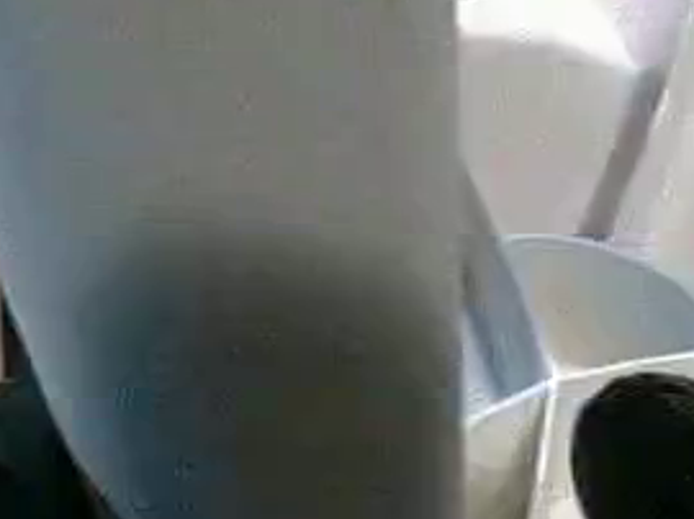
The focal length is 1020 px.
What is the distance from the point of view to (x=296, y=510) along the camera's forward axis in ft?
0.267

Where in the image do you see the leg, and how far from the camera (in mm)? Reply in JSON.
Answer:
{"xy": [227, 211], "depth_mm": 66}

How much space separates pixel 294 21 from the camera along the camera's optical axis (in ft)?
0.197

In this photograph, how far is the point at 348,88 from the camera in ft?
0.210

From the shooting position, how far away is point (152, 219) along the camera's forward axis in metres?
0.066

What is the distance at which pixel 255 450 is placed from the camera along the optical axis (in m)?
0.077

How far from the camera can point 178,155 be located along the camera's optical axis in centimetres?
6.3

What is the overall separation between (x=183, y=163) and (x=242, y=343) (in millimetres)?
15

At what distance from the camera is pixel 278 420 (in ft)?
0.249

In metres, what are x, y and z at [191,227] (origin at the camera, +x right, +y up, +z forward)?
(-0.010, 0.002, 0.066)

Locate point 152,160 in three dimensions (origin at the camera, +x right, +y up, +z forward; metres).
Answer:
(-0.012, 0.006, 0.063)

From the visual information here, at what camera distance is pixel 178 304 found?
0.230 feet
